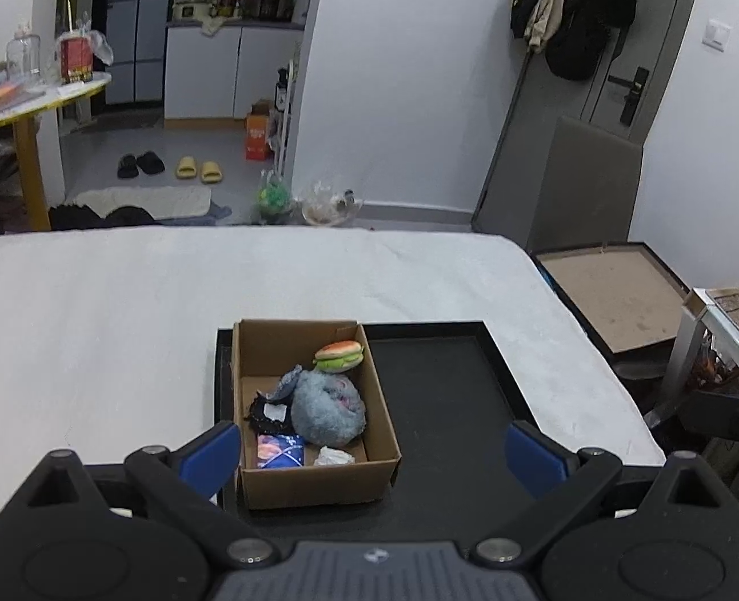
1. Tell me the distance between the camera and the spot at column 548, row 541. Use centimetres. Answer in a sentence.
Its depth is about 5.9 centimetres.
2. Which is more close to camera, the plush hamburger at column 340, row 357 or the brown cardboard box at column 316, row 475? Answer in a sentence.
That would be the brown cardboard box.
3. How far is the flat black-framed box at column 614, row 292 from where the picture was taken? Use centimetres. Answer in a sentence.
I'd say 89.4 centimetres.
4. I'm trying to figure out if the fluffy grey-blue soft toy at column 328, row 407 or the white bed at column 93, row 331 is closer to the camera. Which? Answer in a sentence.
The fluffy grey-blue soft toy is the nearer one.
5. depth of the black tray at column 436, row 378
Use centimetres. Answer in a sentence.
The black tray at column 436, row 378 sits about 60.4 centimetres away.
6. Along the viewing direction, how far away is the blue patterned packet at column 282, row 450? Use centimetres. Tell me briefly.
42.9 centimetres from the camera.
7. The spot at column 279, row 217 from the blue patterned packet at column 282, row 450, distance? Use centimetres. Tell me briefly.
Somewhere around 139.5 centimetres.
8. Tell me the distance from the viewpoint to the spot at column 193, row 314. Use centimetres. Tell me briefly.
Around 62.9 centimetres.
